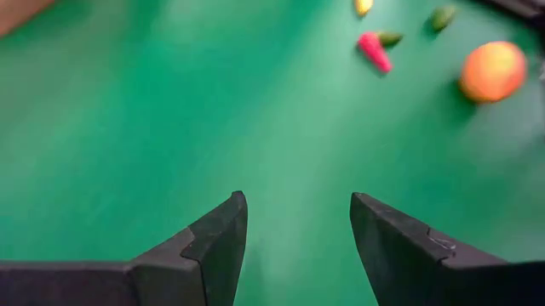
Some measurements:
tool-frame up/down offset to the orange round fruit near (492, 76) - 0.035 meters up.
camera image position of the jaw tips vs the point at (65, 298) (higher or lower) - Higher.
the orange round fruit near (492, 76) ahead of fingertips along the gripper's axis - 0.211 meters.
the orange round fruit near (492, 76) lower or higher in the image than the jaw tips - Higher.
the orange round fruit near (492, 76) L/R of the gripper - Right.
